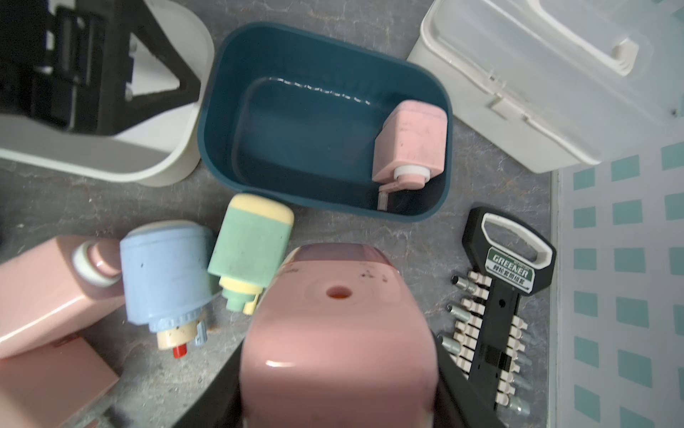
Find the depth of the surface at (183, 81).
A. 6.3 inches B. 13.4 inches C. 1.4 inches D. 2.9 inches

A

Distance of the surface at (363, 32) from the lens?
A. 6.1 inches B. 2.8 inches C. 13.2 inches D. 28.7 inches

C

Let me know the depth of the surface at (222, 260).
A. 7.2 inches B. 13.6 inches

A

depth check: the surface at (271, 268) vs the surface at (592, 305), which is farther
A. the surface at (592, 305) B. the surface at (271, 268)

A

